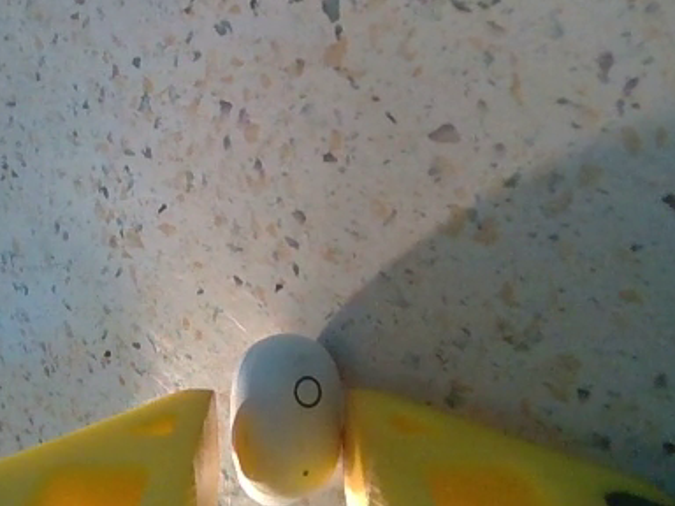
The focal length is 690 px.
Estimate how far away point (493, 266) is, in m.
0.082
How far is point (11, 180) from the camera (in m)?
0.153
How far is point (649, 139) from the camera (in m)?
0.069
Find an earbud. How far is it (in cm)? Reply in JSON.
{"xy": [289, 417], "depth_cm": 8.8}
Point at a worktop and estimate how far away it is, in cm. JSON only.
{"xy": [443, 4], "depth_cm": 8.1}
